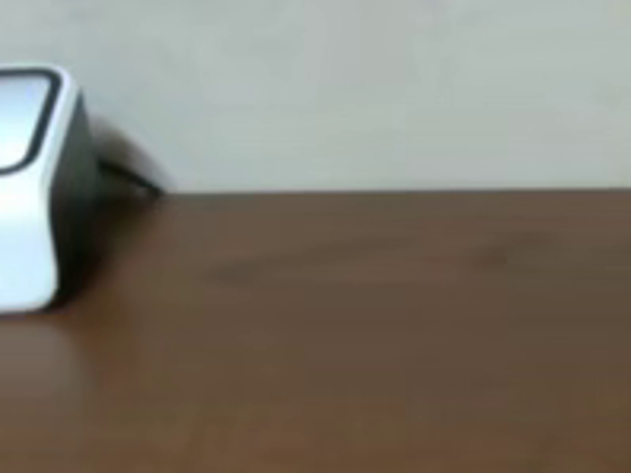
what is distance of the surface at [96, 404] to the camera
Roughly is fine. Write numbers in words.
forty-five centimetres
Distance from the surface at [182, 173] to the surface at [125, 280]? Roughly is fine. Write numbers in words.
eleven centimetres
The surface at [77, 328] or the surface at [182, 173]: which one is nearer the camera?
the surface at [77, 328]
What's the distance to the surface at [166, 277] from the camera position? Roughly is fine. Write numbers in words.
fifty-five centimetres
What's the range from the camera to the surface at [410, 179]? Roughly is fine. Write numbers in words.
sixty-three centimetres
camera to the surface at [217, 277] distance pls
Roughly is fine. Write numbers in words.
fifty-five centimetres
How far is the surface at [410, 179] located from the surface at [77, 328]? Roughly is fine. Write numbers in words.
twenty-two centimetres
